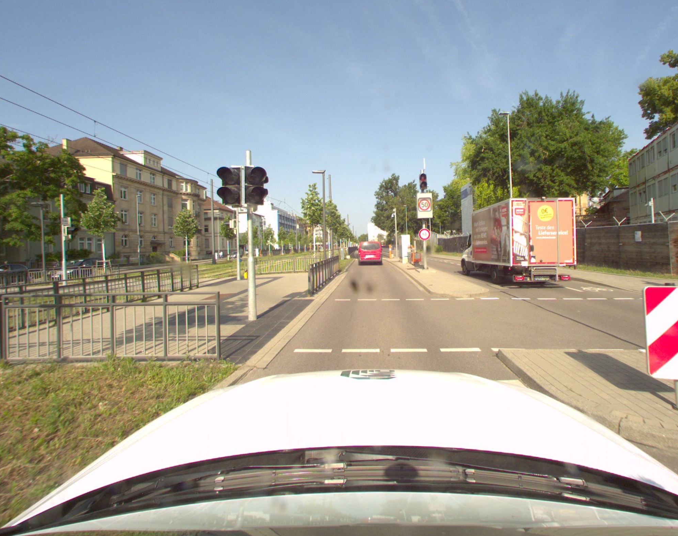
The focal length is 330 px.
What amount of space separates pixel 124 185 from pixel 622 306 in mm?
62532

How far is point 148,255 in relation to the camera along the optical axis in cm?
5538

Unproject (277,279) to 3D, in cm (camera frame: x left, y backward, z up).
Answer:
(271, -1514, -51)

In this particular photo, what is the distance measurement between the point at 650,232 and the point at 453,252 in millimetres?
30187

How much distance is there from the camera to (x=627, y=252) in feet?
45.5

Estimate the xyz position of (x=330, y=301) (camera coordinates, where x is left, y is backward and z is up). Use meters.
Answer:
(0.20, -9.11, -0.88)

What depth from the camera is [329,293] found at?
1058cm

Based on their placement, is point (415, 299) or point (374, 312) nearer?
point (374, 312)

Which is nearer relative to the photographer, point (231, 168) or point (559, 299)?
point (231, 168)

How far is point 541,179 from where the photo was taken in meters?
27.9

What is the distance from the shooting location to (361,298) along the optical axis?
9.58m

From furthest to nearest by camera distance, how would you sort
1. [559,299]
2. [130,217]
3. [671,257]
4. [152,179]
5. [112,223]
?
[152,179] > [130,217] > [112,223] > [671,257] > [559,299]

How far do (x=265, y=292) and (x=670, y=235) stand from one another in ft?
49.8

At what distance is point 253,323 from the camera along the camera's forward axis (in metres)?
6.68

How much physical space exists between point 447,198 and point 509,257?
71495mm

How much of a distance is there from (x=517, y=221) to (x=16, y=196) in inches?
1640

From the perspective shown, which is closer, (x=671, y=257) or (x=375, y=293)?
(x=375, y=293)

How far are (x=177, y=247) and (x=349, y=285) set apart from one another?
63.5 meters

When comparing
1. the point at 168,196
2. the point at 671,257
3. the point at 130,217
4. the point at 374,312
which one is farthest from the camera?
the point at 168,196

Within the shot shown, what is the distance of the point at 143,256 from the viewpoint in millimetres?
58135

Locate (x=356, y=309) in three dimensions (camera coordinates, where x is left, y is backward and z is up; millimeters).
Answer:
(-441, -7934, -958)

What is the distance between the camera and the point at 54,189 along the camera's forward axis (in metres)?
34.2

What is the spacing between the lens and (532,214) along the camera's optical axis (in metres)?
10.1
